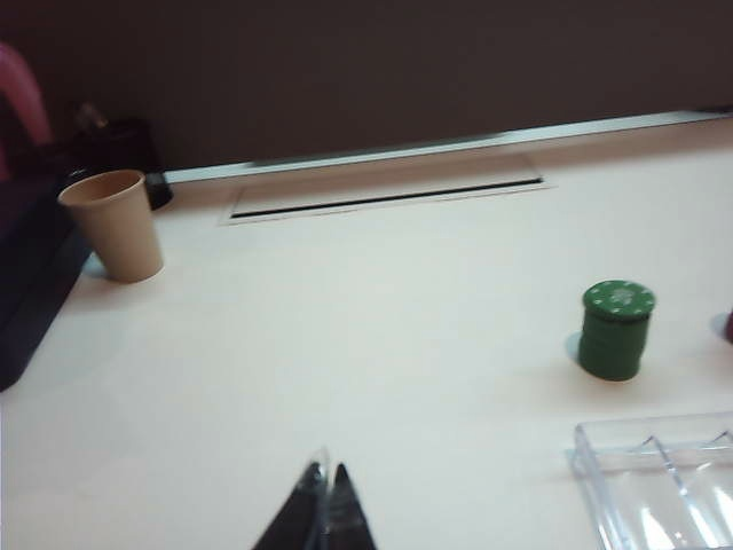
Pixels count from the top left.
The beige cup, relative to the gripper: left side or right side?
left
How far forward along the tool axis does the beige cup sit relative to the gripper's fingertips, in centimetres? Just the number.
36.7
